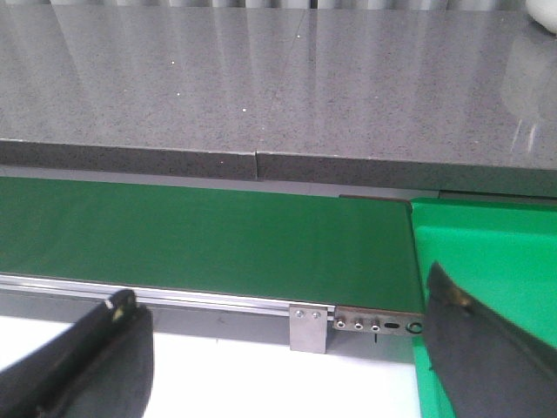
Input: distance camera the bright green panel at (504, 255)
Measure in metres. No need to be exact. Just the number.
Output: 0.50
